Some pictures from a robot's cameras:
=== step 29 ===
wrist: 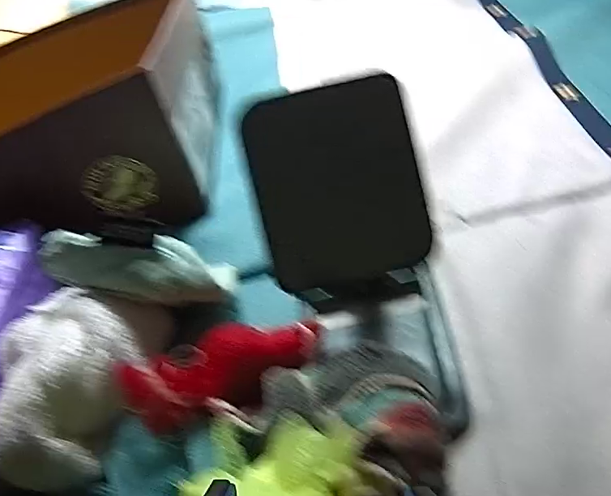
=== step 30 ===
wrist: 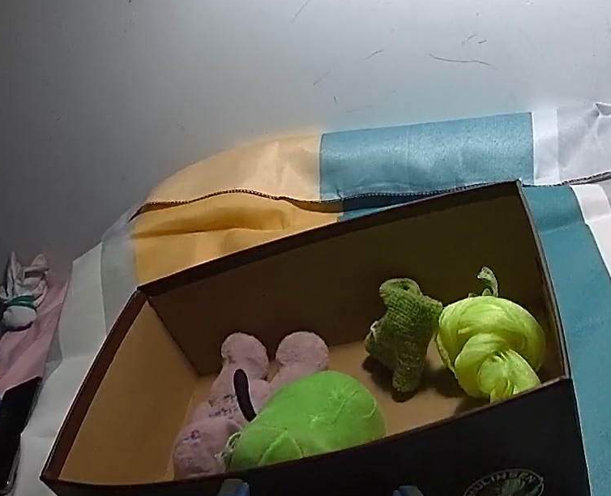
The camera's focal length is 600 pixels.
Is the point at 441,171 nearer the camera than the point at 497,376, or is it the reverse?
The point at 497,376.
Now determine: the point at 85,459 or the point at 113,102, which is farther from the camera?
The point at 113,102.
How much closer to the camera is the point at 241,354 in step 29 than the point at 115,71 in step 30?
18 inches.
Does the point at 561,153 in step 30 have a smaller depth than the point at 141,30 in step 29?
Nope.
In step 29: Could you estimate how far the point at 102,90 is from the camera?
Approximately 13 inches.
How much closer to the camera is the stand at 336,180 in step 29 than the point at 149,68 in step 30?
18 inches.
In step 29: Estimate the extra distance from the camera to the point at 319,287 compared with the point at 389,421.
Approximately 2 inches.
